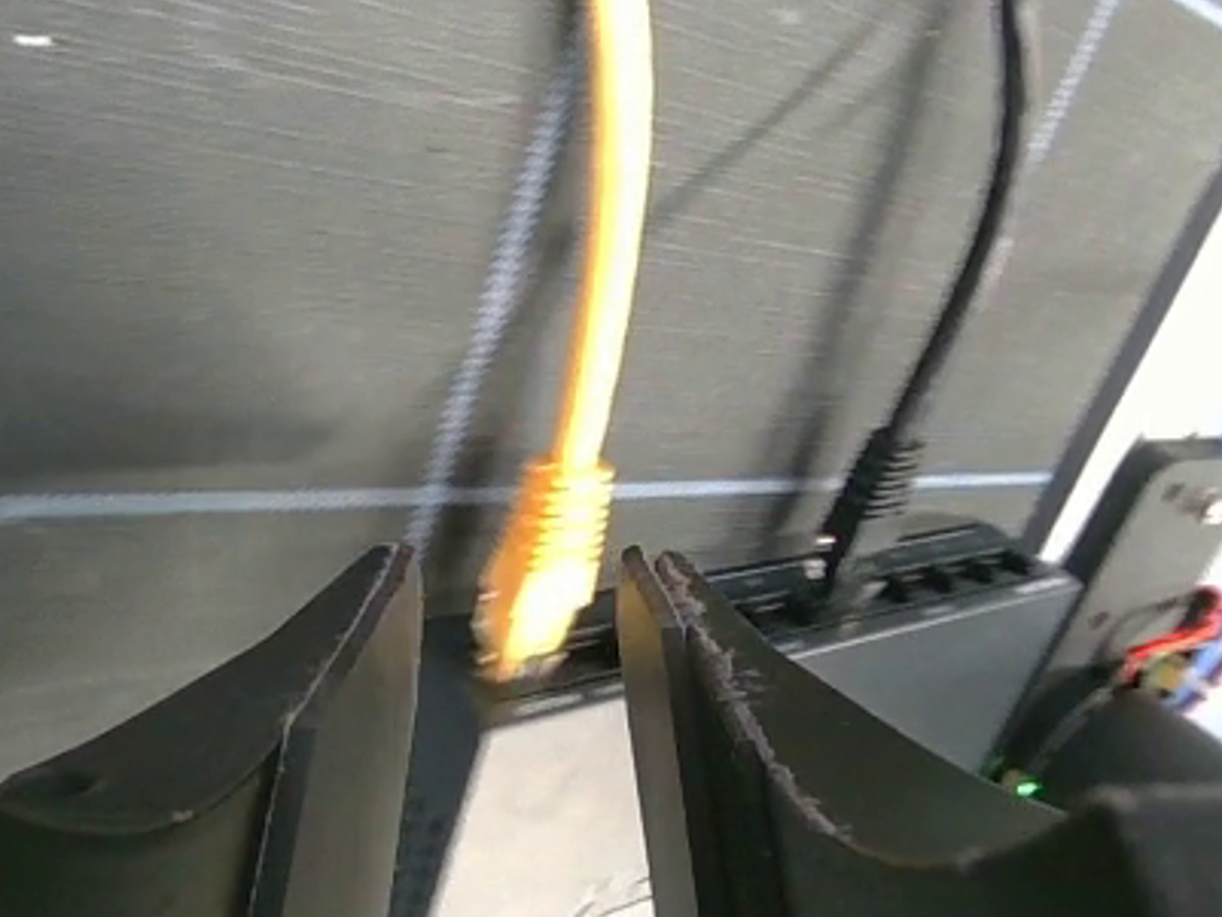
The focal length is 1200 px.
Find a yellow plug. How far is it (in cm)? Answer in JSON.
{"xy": [543, 574], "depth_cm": 17.0}
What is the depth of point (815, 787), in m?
0.081
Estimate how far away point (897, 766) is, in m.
0.086
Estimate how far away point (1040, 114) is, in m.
0.213
